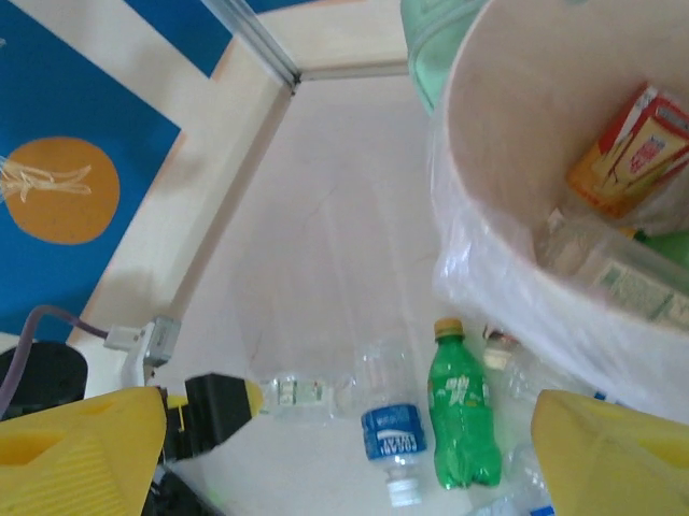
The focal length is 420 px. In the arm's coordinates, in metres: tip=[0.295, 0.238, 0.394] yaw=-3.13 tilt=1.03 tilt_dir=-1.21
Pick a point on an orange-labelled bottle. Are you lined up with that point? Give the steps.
Orange-labelled bottle: pixel (630, 151)
Where the gripper would land if lowered straight down: (553, 457)
Gap right in the image ≈ 0.110 m
Gap up in the image ≈ 0.201 m
Image right, in the arm's axes = (cos(yaw), sin(yaw)) = (cos(-3.13), sin(-3.13)) = (-1.000, -0.012)
Image up, in the arm's axes = (-sin(yaw), cos(yaw)) = (0.012, -1.000)
Move = gap right × image right + gap up × image up = 0.110 × (-1.000, -0.012) + 0.201 × (0.012, -1.000) = (-0.108, -0.202) m
Goal = tip + move = (0.295, 0.238) + (-0.108, -0.202) = (0.187, 0.036) m
Length of the move = √((-0.108)² + (-0.202)²) = 0.229 m
Lined up (within 0.02 m)? 0.229 ≥ 0.02, so no
